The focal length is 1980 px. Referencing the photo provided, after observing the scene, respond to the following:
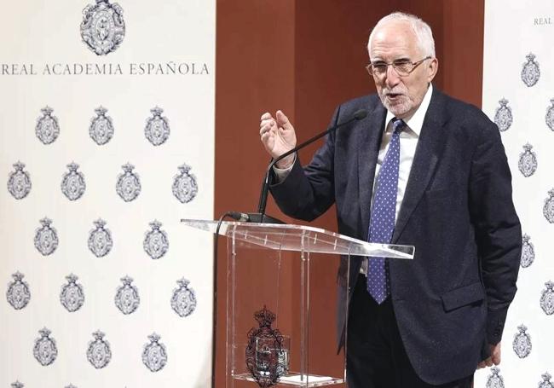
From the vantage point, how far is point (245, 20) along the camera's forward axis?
8.44 m

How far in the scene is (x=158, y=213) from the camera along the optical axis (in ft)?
26.9

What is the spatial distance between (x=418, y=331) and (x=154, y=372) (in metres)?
2.97

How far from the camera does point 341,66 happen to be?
29.6ft

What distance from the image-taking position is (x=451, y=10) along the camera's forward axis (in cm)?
875

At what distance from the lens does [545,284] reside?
25.8ft

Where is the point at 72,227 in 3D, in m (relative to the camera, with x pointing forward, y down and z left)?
(8.35, 0.14, 0.86)

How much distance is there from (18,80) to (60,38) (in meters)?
0.28

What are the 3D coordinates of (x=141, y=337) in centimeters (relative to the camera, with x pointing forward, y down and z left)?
(824, 60, 57)

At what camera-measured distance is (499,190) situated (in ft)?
18.0

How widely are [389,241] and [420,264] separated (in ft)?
0.35

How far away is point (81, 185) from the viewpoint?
833 cm

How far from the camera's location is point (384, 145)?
18.8 ft

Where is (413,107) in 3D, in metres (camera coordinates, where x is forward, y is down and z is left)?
(5.62, -0.24, -0.39)

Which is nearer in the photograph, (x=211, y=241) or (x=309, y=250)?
(x=309, y=250)

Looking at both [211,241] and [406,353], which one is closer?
[406,353]

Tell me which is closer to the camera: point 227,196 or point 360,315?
point 360,315

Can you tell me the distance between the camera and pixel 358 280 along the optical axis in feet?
18.3

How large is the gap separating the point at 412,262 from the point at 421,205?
0.16 meters

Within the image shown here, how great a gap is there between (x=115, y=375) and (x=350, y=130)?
267 cm

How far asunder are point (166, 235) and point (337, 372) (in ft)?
11.2
